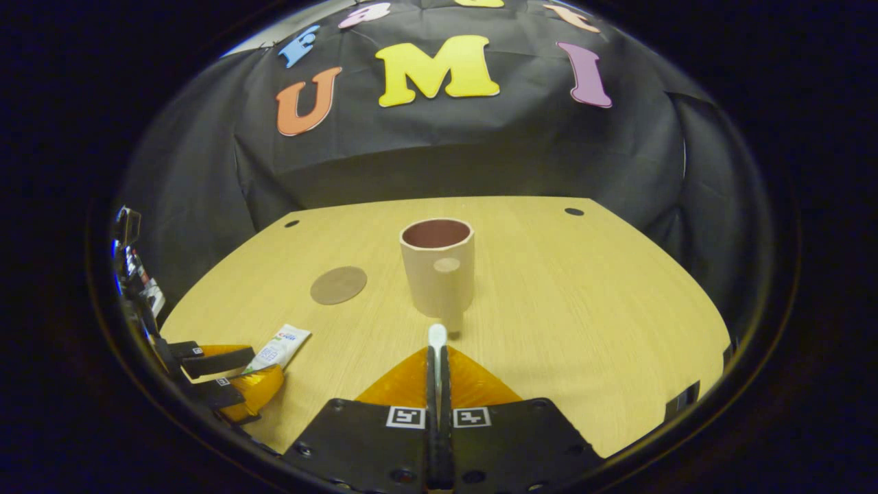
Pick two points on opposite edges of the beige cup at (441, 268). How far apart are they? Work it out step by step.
Physical size ~ 6.8 cm
Endpoints: (405, 268), (473, 268)
Size in the image = 473 - 405 = 68 px
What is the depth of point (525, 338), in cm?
20.1
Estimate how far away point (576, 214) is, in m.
0.463
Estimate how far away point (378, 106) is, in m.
0.515
